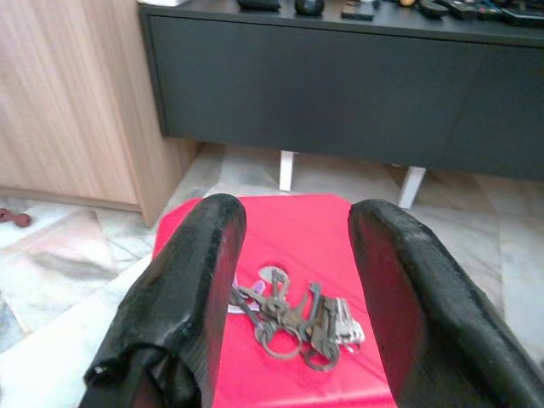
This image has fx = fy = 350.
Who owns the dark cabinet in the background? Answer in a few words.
Can't tell from the photo.

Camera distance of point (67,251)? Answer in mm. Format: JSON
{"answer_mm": 921}

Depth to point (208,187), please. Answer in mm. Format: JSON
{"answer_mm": 1147}

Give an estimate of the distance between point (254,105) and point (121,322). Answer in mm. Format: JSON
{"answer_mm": 855}

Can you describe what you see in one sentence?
Between two black gripper fingers, a bunch of keys lies on a bright pinkish-red surface, with a dark cabinet on light legs and a marble-look floor behind it.

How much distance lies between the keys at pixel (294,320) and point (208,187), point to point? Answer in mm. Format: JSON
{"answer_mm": 881}

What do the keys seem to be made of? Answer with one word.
Metal

